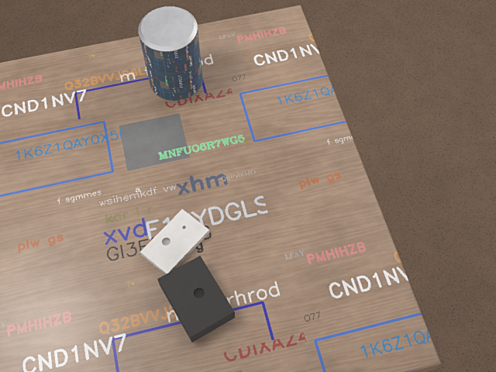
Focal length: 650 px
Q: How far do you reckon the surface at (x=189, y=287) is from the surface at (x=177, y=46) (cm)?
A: around 29 centimetres
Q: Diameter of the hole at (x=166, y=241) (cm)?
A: around 1 centimetre
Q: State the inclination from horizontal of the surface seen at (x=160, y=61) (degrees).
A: around 90°
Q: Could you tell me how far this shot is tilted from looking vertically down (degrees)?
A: around 29°
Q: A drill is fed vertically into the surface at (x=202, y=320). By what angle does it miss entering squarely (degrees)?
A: around 0°
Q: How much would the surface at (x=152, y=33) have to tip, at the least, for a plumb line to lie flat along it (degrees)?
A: around 90°
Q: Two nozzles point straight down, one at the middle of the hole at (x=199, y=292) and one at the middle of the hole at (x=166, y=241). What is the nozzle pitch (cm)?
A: around 8 centimetres
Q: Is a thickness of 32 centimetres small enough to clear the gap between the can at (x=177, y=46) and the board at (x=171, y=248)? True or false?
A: false
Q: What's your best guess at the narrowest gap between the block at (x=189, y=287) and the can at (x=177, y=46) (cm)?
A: around 24 centimetres
